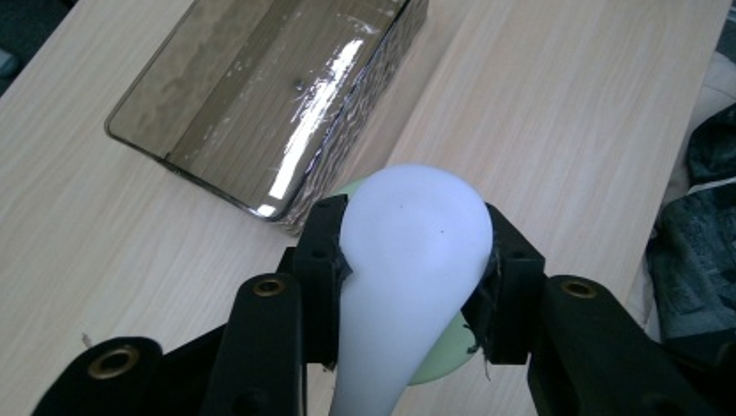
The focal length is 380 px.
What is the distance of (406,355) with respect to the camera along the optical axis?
80 mm

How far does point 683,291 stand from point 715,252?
0.038m

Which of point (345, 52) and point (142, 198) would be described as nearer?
point (142, 198)

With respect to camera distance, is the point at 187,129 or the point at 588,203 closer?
the point at 588,203

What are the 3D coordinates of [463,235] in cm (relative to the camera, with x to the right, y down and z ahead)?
(2.2, 0.6, 8.7)

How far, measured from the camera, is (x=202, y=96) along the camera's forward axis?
0.353 metres

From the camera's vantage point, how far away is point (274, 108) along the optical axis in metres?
0.361

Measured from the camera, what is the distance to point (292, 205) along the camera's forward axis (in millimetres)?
265

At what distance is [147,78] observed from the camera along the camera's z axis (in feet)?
0.953

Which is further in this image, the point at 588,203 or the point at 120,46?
the point at 120,46

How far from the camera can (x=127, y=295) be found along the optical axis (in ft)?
1.063

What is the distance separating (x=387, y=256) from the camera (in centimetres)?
8.6

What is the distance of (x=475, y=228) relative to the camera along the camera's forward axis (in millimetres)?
88

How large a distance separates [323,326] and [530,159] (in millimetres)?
310

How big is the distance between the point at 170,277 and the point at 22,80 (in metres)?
0.263

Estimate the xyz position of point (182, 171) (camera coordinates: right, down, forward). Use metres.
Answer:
(-0.131, -0.026, 0.270)

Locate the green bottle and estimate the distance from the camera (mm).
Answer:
(440, 367), 99 mm

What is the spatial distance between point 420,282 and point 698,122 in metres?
0.450
